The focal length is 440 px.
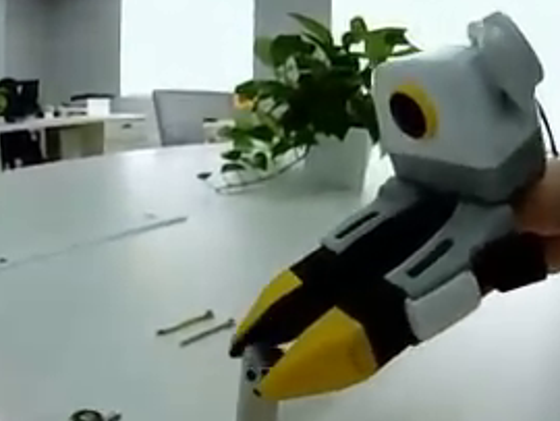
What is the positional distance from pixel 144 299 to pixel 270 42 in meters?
0.678

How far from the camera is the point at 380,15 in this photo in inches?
98.74

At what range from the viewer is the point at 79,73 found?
468.8 centimetres

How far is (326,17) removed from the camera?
2.680m

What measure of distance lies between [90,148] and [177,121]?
1893 mm

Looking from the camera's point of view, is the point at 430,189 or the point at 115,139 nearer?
the point at 430,189

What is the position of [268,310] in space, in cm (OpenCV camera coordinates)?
(-0.5, 4.5, 19.8)

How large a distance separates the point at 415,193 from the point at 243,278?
238 mm

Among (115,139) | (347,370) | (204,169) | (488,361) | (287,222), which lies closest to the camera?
(347,370)

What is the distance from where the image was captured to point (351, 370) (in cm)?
16.7

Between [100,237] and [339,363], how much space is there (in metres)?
0.400

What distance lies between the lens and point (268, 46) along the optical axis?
88.6 centimetres

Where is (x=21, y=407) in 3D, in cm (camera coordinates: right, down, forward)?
(-14.4, 11.1, 19.9)

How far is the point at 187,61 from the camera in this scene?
3.631 metres

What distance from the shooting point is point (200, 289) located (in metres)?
0.382

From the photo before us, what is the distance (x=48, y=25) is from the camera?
16.447 feet

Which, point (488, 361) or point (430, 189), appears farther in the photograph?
point (488, 361)

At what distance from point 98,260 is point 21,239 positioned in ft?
0.422

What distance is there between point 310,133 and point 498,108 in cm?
65.9

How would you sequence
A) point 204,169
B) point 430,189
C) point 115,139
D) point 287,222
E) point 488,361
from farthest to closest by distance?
point 115,139 → point 204,169 → point 287,222 → point 488,361 → point 430,189

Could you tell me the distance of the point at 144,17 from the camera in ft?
12.773

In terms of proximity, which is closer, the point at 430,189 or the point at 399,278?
the point at 399,278

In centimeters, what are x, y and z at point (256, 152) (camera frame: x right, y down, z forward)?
(-3.9, -10.0, 75.9)
